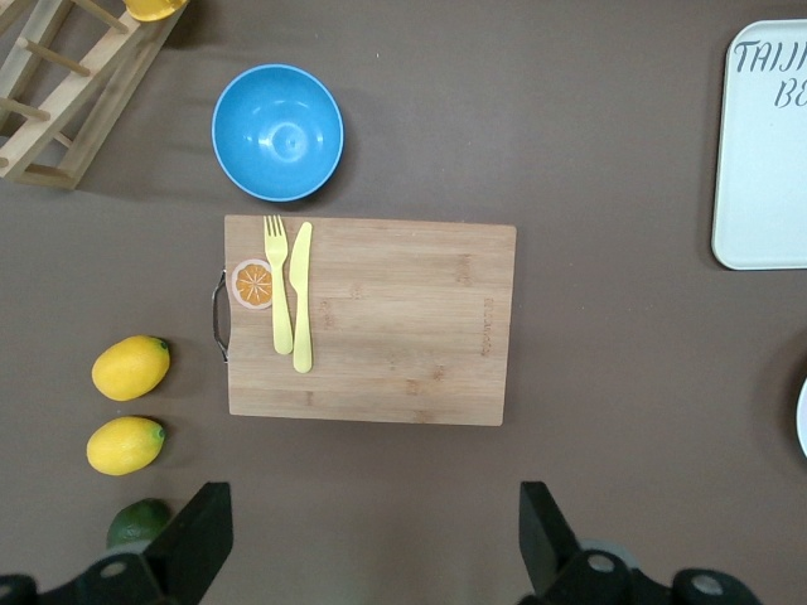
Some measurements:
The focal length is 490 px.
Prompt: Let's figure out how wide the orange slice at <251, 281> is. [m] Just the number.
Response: 0.045

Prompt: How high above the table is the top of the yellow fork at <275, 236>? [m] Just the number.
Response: 0.022

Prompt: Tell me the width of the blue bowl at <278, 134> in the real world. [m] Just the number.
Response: 0.134

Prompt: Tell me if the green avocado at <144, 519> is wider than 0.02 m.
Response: Yes.

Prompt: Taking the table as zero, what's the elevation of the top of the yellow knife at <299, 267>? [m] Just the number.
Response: 0.020

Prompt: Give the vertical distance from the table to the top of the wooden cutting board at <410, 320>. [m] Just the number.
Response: 0.015

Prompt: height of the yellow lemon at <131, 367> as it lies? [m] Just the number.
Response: 0.055

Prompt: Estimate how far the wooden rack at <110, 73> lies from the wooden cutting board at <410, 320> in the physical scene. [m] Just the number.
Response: 0.420

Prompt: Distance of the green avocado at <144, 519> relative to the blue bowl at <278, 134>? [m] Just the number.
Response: 0.473

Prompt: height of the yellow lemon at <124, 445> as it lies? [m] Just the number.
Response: 0.058

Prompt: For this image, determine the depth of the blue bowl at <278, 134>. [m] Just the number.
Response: 0.532

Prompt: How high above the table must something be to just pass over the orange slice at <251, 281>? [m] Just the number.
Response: 0.019

